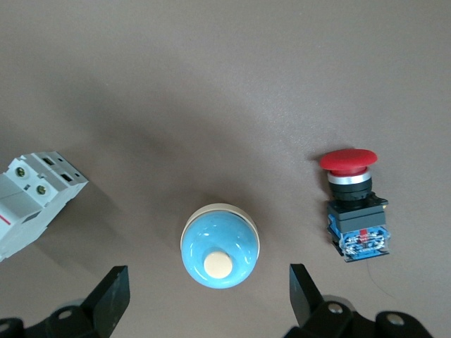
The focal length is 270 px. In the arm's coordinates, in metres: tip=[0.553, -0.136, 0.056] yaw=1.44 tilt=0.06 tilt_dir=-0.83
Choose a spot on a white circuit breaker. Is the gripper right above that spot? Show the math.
White circuit breaker: at (39, 182)
Spot straight below the gripper: (212, 250)
Error right in the image ≈ -0.114 m
Error up in the image ≈ 0.049 m
Image right, in the arm's axes = (cos(yaw), sin(yaw)) = (cos(1.44), sin(1.44)) = (0.130, 0.991)
Image up, in the arm's axes = (-sin(yaw), cos(yaw)) = (-0.991, 0.130)
Move = error right × image right + error up × image up = -0.114 × (0.130, 0.991) + 0.049 × (-0.991, 0.130) = (-0.063, -0.107) m
New position = tip + move = (0.553, -0.136) + (-0.063, -0.107) = (0.490, -0.243) m
Distance to move = √((-0.063)² + (-0.107)²) = 0.124 m
Lined up (within 0.02 m)? 0.124 ≥ 0.02, so no
